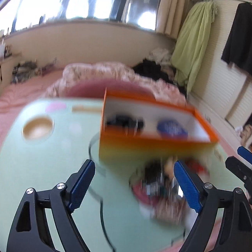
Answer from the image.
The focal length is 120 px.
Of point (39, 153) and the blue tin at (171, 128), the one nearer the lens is point (39, 153).
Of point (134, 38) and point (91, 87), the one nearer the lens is point (91, 87).
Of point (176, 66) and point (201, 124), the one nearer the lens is point (201, 124).
